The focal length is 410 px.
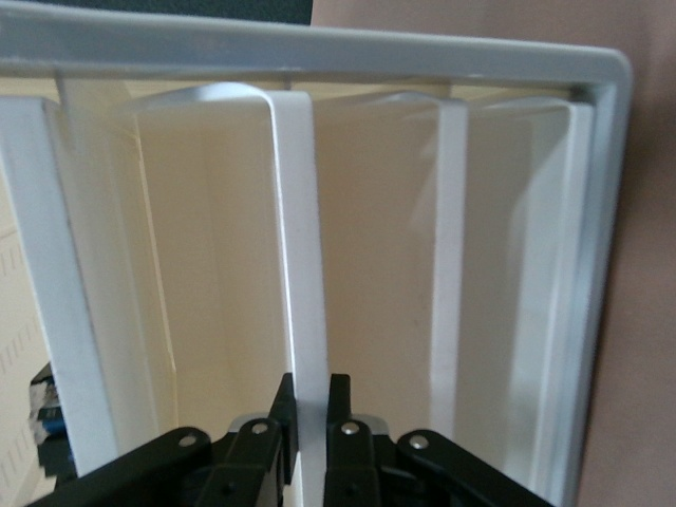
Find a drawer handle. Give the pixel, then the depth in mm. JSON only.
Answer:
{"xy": [301, 264], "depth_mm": 121}

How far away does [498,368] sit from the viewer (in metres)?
0.242

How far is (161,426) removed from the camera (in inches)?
7.08

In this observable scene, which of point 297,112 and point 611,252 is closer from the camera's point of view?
point 297,112

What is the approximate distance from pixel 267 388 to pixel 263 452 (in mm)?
195

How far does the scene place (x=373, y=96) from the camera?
0.141 m

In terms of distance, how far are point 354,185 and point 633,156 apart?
127mm

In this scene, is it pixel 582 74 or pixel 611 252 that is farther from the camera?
pixel 611 252

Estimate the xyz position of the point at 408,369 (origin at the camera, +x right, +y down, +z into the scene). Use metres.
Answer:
(0.030, 0.050, 0.185)

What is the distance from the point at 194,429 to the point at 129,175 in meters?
0.133

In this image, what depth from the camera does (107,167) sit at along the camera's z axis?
0.144 metres

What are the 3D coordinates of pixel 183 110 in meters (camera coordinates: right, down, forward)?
(-0.053, -0.050, 0.138)

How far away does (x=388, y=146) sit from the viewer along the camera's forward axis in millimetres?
164

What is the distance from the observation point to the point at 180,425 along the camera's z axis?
11.30 inches

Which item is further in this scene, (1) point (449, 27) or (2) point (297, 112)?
(1) point (449, 27)

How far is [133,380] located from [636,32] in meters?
0.250

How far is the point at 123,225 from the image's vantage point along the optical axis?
159 mm

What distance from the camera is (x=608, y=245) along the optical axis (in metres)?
0.193
